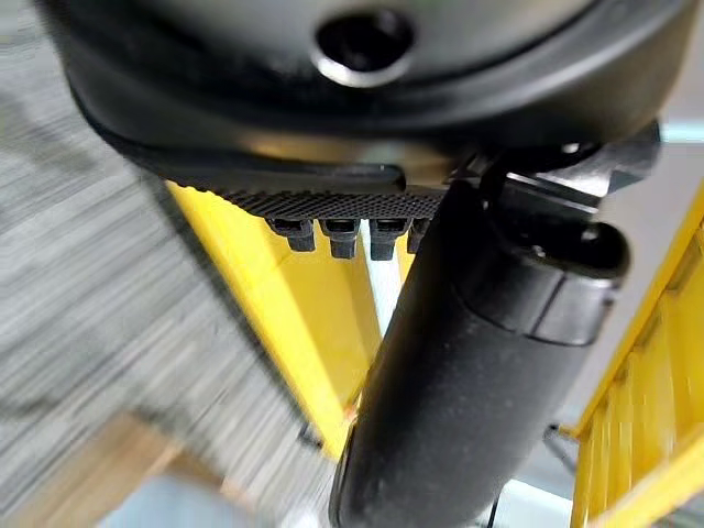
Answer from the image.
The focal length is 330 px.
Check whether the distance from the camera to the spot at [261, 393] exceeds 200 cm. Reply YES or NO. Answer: NO
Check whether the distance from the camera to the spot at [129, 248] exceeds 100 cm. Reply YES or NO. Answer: NO
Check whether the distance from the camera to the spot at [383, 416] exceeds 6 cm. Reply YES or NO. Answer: YES
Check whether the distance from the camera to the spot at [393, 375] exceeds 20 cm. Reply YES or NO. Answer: NO
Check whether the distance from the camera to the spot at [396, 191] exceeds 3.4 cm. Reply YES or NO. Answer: YES
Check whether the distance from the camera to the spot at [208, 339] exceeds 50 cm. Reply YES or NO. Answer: YES
